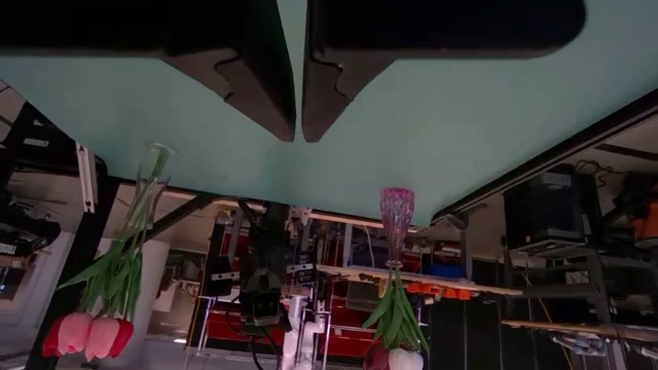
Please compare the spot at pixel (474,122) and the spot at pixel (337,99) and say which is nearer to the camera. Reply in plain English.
The spot at pixel (337,99) is the nearer one.
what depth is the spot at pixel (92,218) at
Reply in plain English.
Estimated at 0.685 m.
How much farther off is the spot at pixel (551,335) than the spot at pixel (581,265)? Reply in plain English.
0.571 m behind.
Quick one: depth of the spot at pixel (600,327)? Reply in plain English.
Approximately 2.880 m.
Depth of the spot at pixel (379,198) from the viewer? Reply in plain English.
It's about 0.713 m away.
